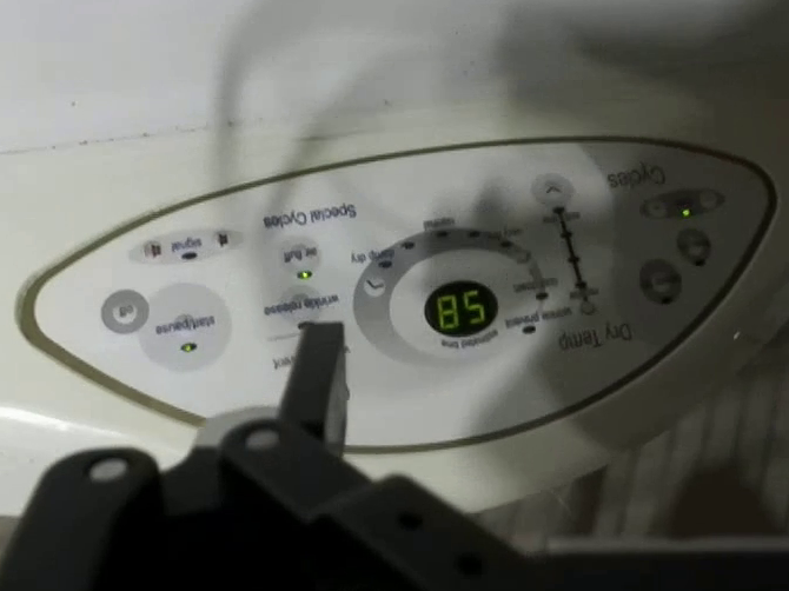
[request] What's the display's width?
[reply] The display: about 3 centimetres.
